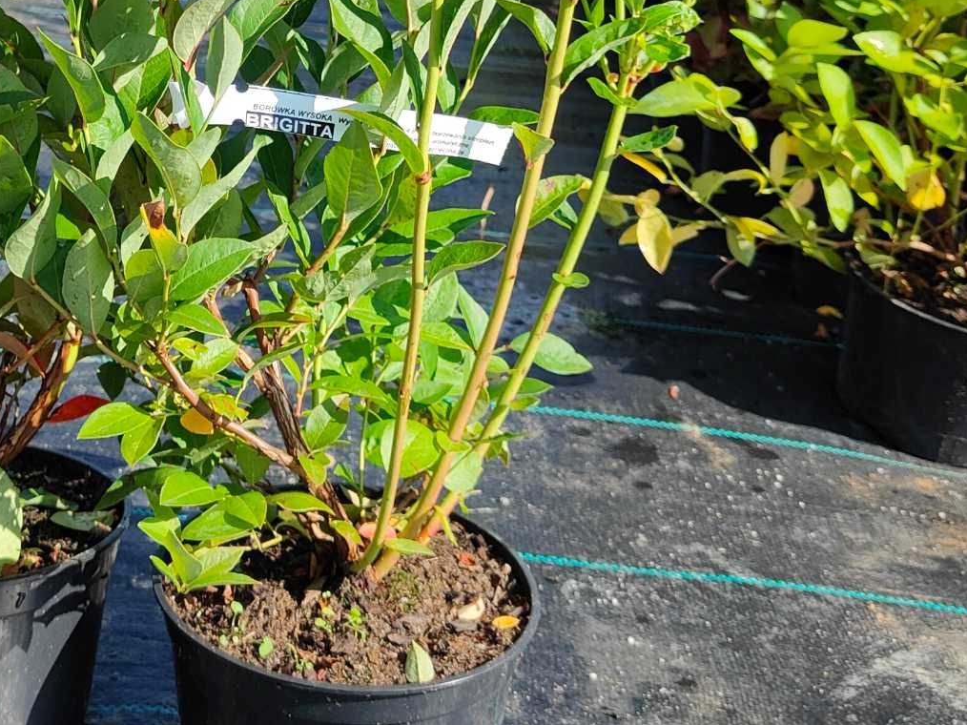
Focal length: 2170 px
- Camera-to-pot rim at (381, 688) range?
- 114cm
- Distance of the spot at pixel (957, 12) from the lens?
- 168cm
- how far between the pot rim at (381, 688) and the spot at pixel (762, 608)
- 46cm
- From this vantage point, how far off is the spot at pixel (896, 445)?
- 175cm
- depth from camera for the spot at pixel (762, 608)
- 149cm
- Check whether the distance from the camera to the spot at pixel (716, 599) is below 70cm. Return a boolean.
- False
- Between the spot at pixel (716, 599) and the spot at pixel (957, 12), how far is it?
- 50cm
